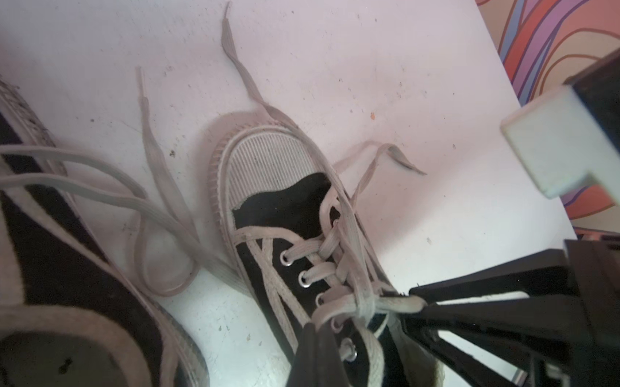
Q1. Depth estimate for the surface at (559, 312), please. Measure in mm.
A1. ~100 mm

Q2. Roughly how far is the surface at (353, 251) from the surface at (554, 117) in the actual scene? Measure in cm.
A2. ~10.1 cm

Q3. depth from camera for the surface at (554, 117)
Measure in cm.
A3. ~8.6 cm

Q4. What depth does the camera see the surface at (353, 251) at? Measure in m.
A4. ~0.143 m

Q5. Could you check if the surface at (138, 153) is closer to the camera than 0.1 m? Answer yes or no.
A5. no

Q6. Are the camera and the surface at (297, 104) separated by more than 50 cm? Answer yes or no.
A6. no

